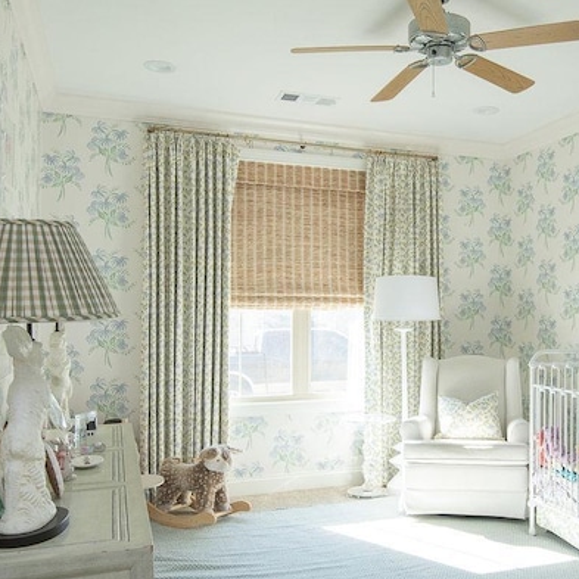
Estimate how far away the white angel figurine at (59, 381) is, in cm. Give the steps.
Edge pixels: (57, 324), (63, 425)
Real span ~ 36.5 cm
Span in pixels = sqrt((63 - 57)**2 + (425 - 324)**2) = 101 px
Focal length ~ 720 px
Distance from the camera = focal length * real span / span in pixels = 720 * 36.5 / 101 = 260.2 cm
